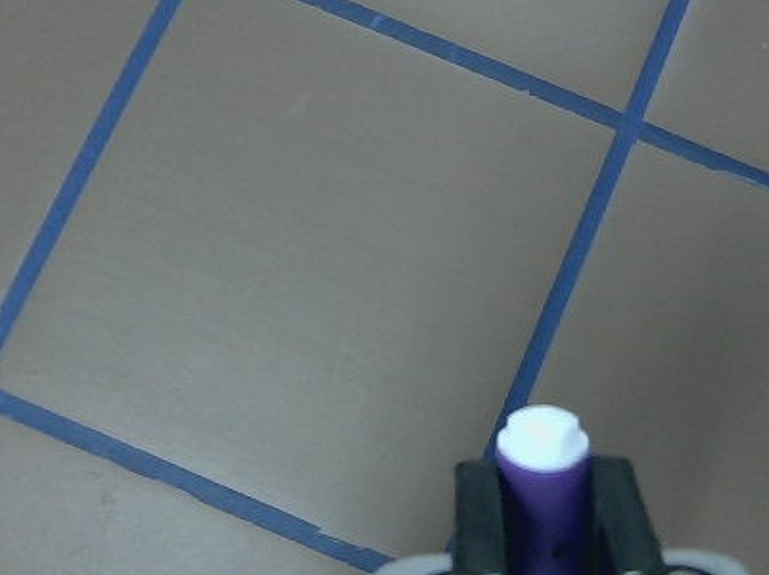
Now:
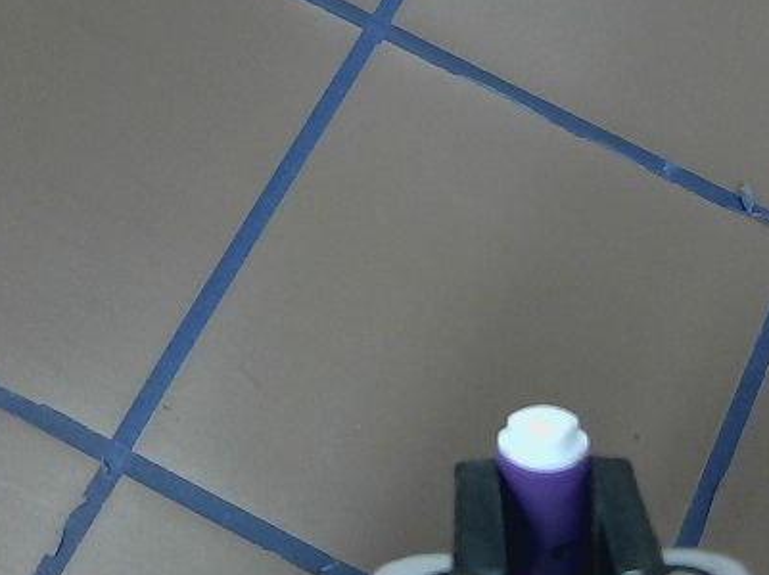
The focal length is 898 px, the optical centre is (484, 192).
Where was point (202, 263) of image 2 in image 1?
[491, 387]
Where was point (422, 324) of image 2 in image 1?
[711, 430]
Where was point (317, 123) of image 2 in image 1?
[583, 234]
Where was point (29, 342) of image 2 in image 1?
[341, 479]
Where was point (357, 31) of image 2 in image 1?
[611, 133]
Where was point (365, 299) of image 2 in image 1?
[652, 410]
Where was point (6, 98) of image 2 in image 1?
[278, 237]
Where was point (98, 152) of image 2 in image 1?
[376, 284]
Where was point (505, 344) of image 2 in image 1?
out of view
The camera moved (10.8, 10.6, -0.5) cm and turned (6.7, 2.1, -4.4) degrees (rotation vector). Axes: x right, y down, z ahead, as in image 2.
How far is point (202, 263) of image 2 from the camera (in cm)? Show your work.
Match in image 1: (491, 387)
Lens distortion: small
Corrected for the turn = (491, 387) rotated by (-6.7, -2.1, 4.4) degrees = (438, 499)
Parallax in x = 438 - 202 = 236 px
Pixels from centre = 438 - 484 = -46 px
Depth = (focal length × move right - pixels from centre × move ahead) / parallax = (898 × 10.8 - (-46) × (-0.5)) / 236 = (9698.4 - 23) / 236 = 9675.4 / 236 = 41.0 cm
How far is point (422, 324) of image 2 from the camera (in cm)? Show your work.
Match in image 1: (711, 430)
Lens distortion: small
Corrected for the turn = (711, 430) rotated by (-6.7, -2.1, 4.4) degrees = (661, 560)
Parallax in x = 661 - 422 = 239 px
Pixels from centre = 661 - 484 = 177 px
Depth = (focal length × move right - pixels from centre × move ahead) / parallax = (898 × 10.8 - 177 × (-0.5)) / 239 = (9698.4 - (-88.5)) / 239 = 9786.9 / 239 = 40.9 cm
